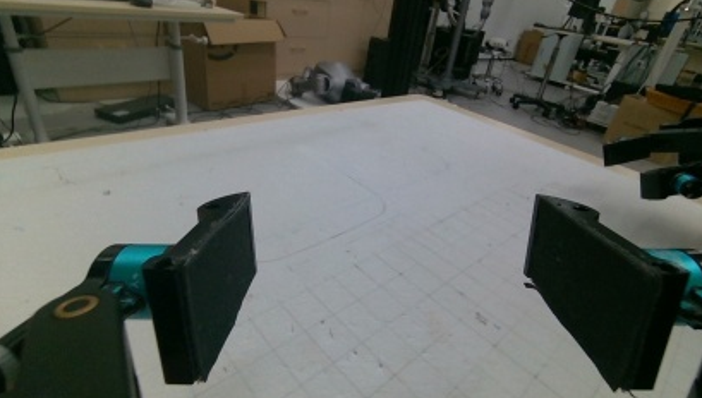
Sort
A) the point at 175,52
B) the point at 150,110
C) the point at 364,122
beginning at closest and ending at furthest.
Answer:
the point at 364,122 < the point at 175,52 < the point at 150,110

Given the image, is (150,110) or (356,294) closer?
(356,294)

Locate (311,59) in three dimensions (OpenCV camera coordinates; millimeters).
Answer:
(-313, -1110, 2936)

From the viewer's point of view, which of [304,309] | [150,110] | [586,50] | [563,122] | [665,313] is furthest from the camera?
[586,50]

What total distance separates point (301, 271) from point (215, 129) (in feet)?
0.82

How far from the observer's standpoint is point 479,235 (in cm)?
30.1

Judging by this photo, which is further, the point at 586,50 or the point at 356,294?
the point at 586,50

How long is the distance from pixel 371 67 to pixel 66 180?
3128 millimetres

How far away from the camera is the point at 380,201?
1.069 feet

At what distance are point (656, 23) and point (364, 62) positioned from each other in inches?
97.56

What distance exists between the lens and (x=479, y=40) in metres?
3.66

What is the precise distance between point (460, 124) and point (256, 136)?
31.4 centimetres

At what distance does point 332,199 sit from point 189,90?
89.19 inches

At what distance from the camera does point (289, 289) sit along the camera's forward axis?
8.72 inches

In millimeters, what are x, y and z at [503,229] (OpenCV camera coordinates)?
(130, 25, 315)

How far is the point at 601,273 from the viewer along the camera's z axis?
0.07 metres

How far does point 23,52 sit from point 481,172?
1714 mm

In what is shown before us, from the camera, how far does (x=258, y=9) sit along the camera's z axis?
7.597 ft

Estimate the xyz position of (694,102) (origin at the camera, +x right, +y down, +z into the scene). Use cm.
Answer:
(217.1, -61.4, 232.2)

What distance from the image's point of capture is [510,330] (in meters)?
0.22

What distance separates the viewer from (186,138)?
389 millimetres

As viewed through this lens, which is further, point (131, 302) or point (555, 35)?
point (555, 35)

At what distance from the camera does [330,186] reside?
13.33 inches
